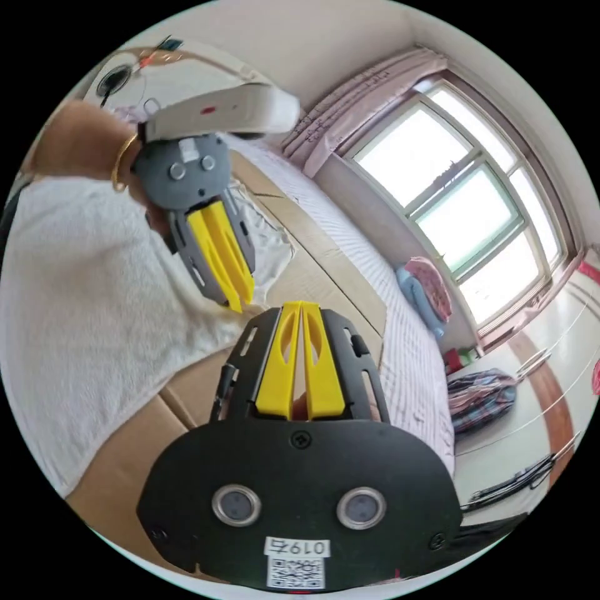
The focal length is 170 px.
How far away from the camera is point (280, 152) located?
1.859 metres

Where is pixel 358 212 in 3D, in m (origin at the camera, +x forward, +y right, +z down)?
(2.102, 0.788, -1.288)

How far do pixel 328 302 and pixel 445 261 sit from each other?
2568 mm

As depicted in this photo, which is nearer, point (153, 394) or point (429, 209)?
point (153, 394)

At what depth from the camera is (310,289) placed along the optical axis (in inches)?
20.75

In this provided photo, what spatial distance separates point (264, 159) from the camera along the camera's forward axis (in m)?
1.267

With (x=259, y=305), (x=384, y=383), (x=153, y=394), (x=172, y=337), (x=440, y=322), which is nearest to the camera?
(x=153, y=394)

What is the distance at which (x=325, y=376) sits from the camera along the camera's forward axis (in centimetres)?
7.2

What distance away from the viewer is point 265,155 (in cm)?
136.5

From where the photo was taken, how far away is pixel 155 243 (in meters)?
0.265

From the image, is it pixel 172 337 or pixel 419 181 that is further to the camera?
pixel 419 181

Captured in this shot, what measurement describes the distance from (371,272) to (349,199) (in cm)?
150.9

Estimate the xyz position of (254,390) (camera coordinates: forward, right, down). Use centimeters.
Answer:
(6.6, -1.9, 3.4)

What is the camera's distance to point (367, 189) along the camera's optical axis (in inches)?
76.12

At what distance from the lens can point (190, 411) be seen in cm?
18.3

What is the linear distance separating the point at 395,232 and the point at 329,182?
1138 millimetres

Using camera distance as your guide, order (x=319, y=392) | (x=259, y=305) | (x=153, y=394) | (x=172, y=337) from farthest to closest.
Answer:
(x=259, y=305)
(x=172, y=337)
(x=153, y=394)
(x=319, y=392)

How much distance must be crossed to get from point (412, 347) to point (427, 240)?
1888 millimetres

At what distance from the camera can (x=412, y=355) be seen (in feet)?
2.872

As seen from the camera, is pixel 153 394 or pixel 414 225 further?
pixel 414 225

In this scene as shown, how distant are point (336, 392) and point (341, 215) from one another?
2.105 meters

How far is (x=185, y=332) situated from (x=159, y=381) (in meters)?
0.085

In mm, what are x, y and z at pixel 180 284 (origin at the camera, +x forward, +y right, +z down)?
(267, -213, -42)
